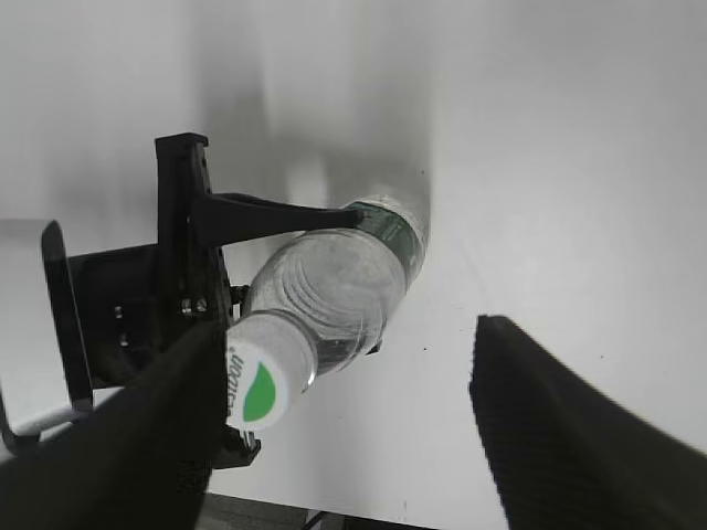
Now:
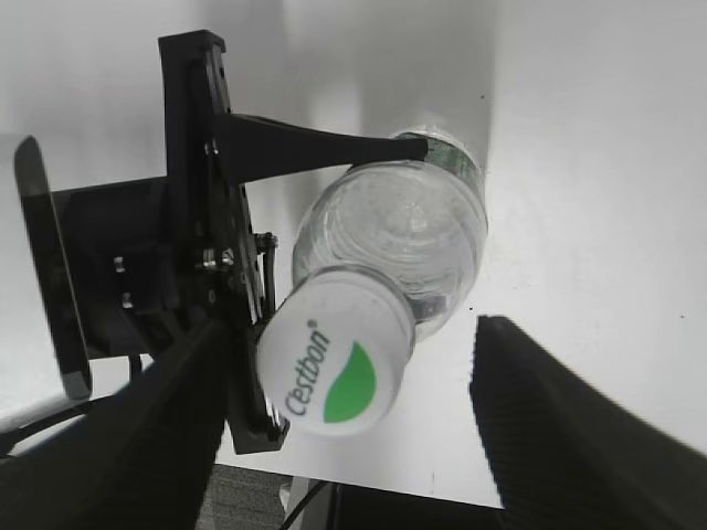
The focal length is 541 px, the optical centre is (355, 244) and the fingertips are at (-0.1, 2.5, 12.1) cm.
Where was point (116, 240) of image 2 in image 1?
[117, 293]
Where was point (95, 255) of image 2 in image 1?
[100, 305]
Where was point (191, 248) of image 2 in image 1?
[174, 299]
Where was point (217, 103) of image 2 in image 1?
[198, 186]
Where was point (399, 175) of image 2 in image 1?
[332, 240]
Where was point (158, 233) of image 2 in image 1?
[149, 287]
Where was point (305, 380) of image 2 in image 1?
[230, 390]
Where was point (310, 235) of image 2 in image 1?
[256, 289]
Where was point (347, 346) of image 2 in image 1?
[255, 365]
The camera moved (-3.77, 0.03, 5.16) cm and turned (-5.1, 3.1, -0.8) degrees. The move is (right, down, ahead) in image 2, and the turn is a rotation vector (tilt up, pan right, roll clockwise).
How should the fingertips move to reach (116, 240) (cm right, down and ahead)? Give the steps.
In image 1: (117, 293)
Lens distortion: small
With the camera's turn undone = (117, 293) rotated by (5.1, -3.1, 0.8) degrees = (82, 242)
Shift in x = 82 - 116 = -34 px
Pixels from centre = 82 - 355 = -273 px
Depth = (focal length · move right - pixels from centre · move ahead) / shift = (541 · (-3.77) - (-273) · 5.16) / (-34) = (-2039.57 - (-1408.68)) / (-34) = -630.89 / (-34) = 18.6 cm
Right of the camera = (x - centre x) · depth / focal length = (116 - 355) · 18.6 / 541 = -8.2 cm
Down from the camera = (y - centre y) · depth / focal length = (240 - 244) · 18.6 / 541 = -0.1 cm
Offset = (right, down, depth) - fingertips = (-8.2, -0.1, 18.6) - (-0.1, 2.5, 12.1) = (-8.1, -2.6, 6.5) cm
Between the fingers? no
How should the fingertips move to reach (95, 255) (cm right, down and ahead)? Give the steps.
In image 1: (100, 305)
Lens distortion: small
With the camera's turn undone = (100, 305) rotated by (5.1, -3.1, 0.8) degrees = (64, 254)
Shift in x = 64 - 95 = -31 px
Pixels from centre = 64 - 355 = -291 px
Depth = (focal length · move right - pixels from centre · move ahead) / shift = (541 · (-3.77) - (-291) · 5.16) / (-31) = (-2039.57 - (-1501.56)) / (-31) = -538.01 / (-31) = 17.4 cm
Right of the camera = (x - centre x) · depth / focal length = (95 - 355) · 17.4 / 541 = -8.4 cm
Down from the camera = (y - centre y) · depth / focal length = (255 - 244) · 17.4 / 541 = 0.4 cm
Offset = (right, down, depth) - fingertips = (-8.4, 0.4, 17.4) - (-0.1, 2.5, 12.1) = (-8.3, -2.1, 5.3) cm
Between the fingers? no
